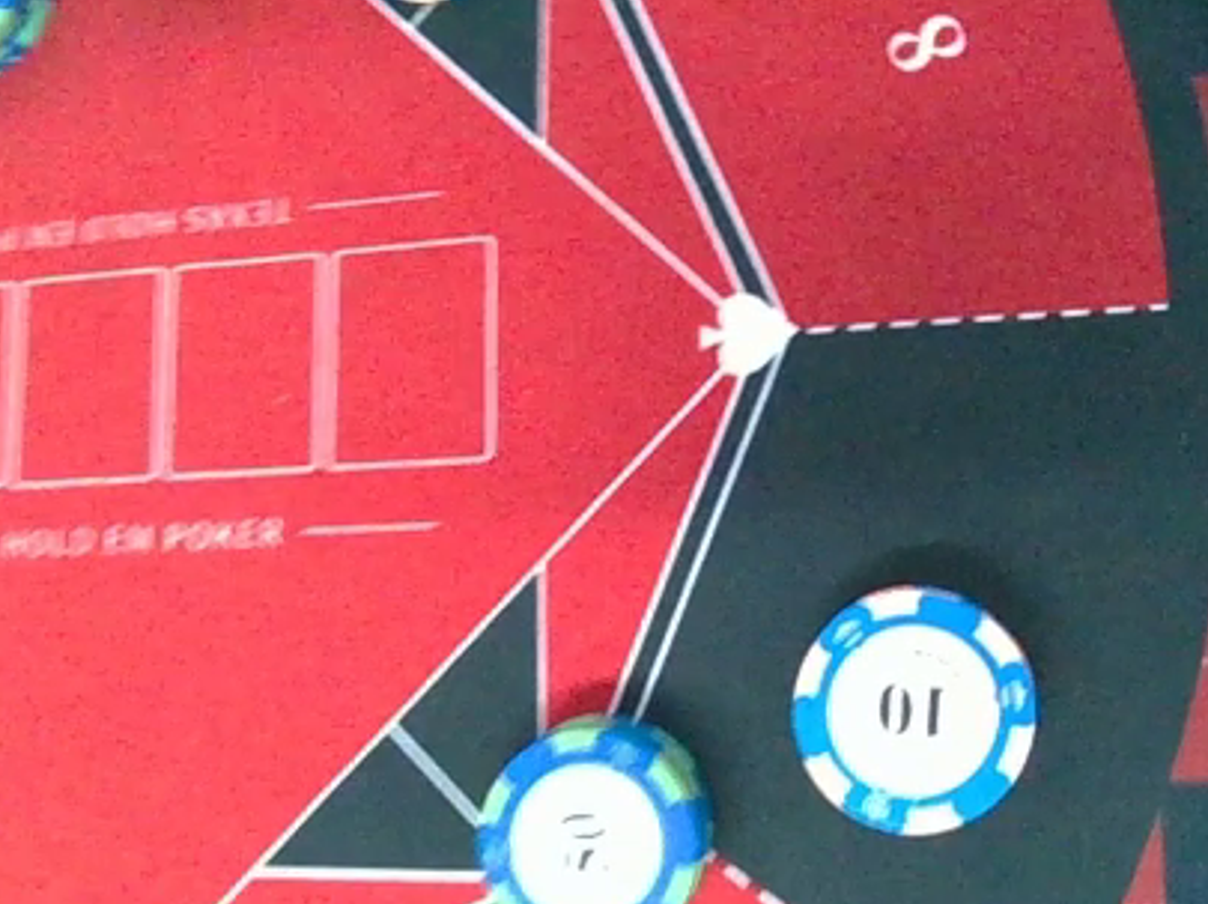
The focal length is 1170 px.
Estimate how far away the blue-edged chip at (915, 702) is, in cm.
19.7
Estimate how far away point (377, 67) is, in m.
0.24
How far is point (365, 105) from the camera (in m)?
0.24
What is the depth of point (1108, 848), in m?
0.20
